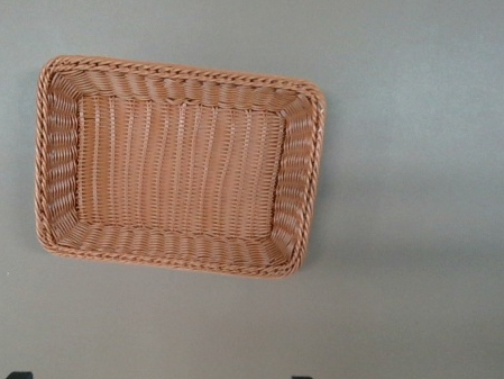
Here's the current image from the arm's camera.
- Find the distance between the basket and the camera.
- approx. 23.2 in
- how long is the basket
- approx. 13.5 in
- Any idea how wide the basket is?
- approx. 9.5 in
